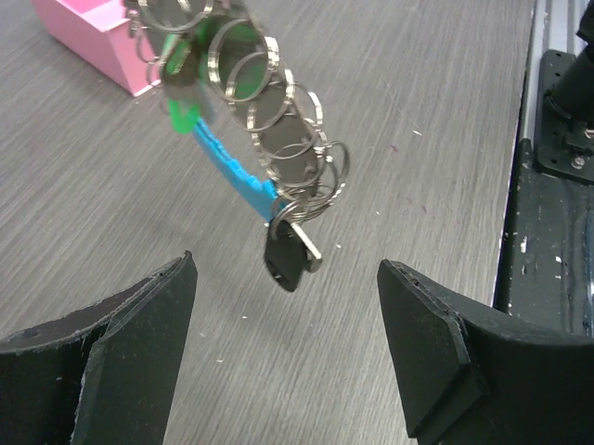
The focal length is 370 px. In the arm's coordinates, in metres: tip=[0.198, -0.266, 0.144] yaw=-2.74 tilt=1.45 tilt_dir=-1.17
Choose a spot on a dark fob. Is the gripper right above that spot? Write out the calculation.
Dark fob: at (285, 252)
Going straight down, the gripper lands at: (289, 269)
Offset right in the image ≈ -0.002 m
Offset up in the image ≈ 0.003 m
Image right, in the arm's axes = (cos(yaw), sin(yaw)) = (cos(-2.74), sin(-2.74)) = (-0.920, -0.391)
Image up, in the arm's axes = (-sin(yaw), cos(yaw)) = (0.391, -0.920)
Move = offset right · image right + offset up · image up = -0.002 · (-0.920, -0.391) + 0.003 · (0.391, -0.920) = (0.003, -0.002) m
Target = tip + move = (0.198, -0.266) + (0.003, -0.002) = (0.201, -0.268) m
Distance to move = √(0.003² + (-0.002)²) = 0.004 m
Lined up (within 0.02 m)? 0.004 < 0.02, so yes
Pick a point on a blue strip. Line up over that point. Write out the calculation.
Blue strip: at (258, 194)
Going straight down, the gripper lands at: (289, 269)
Offset right in the image ≈ -0.016 m
Offset up in the image ≈ 0.048 m
Image right, in the arm's axes = (cos(yaw), sin(yaw)) = (cos(-2.74), sin(-2.74)) = (-0.920, -0.391)
Image up, in the arm's axes = (-sin(yaw), cos(yaw)) = (0.391, -0.920)
Move = offset right · image right + offset up · image up = -0.016 · (-0.920, -0.391) + 0.048 · (0.391, -0.920) = (0.033, -0.038) m
Target = tip + move = (0.198, -0.266) + (0.033, -0.038) = (0.231, -0.304) m
Distance to move = √(0.033² + (-0.038)²) = 0.050 m
Lined up before the move (within 0.02 m)? 0.050 ≥ 0.02, so no
